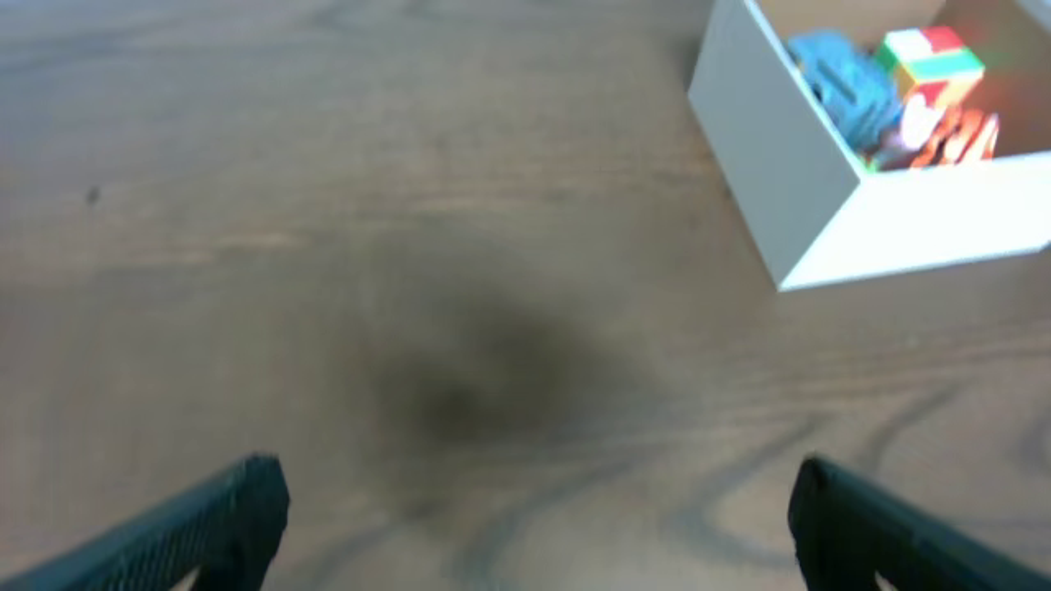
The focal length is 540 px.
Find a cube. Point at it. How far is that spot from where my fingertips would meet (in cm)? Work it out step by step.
Where the fingertips would meet: pixel (524, 485), depth ≈ 9.5 cm
Cube: pixel (925, 56), depth ≈ 36.4 cm
Forward = object depth - fingertip depth = 36.4 - 9.5 = 26.9 cm
Right of the fingertips ≈ 27.4 cm
Down from the fingertips ≈ -20.0 cm
Total distance = √(forward² + right² + down²) = √(26.9² + 27.4² + (-20.0)²) = 43.3 cm
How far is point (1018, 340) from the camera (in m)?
0.316
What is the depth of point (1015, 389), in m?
0.301
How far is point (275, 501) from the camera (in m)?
0.093
